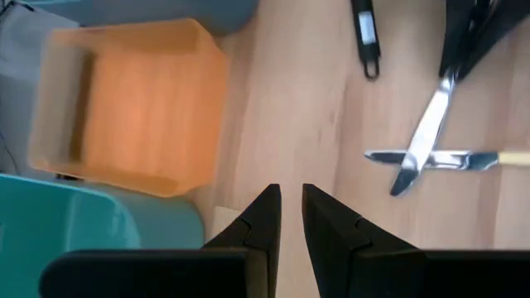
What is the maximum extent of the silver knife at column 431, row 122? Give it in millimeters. I'd say 121mm.
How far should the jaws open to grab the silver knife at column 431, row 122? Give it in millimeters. 19mm wide.
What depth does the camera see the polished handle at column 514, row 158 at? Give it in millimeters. About 226mm from the camera.
